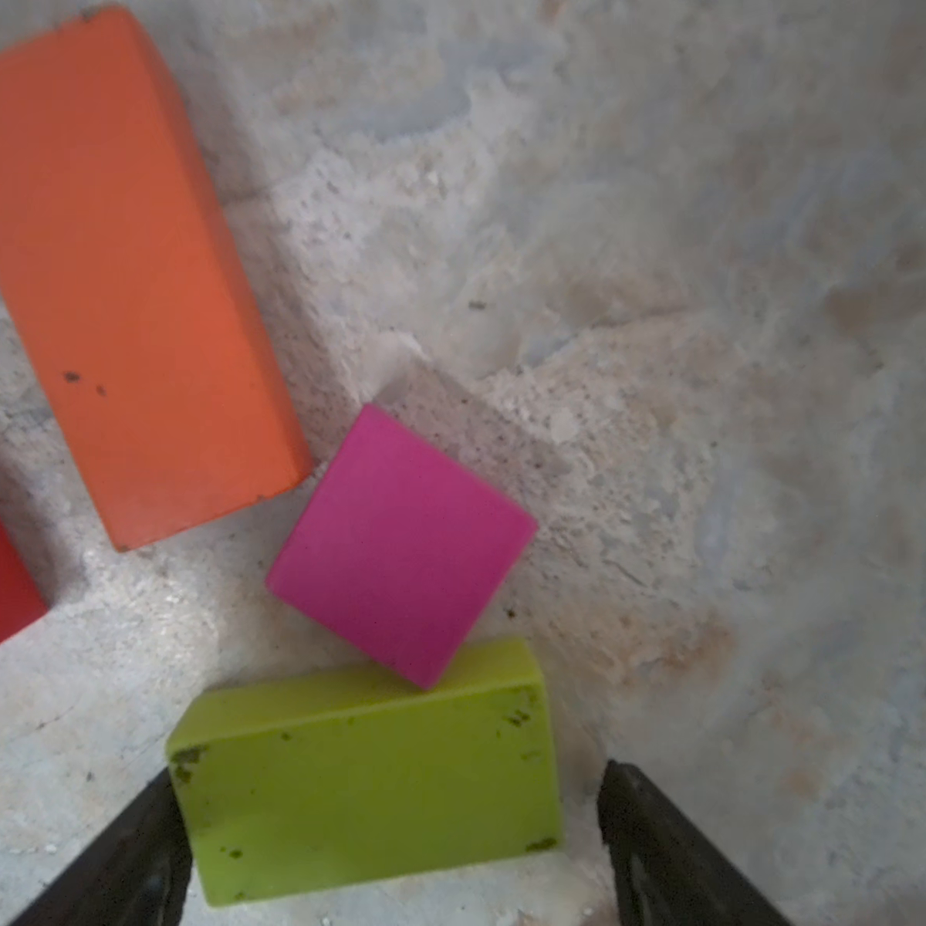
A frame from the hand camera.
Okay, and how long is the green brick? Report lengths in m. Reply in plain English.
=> Around 0.060 meters, longest side.
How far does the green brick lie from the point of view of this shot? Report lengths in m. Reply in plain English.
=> Looks like 0.082 meters.
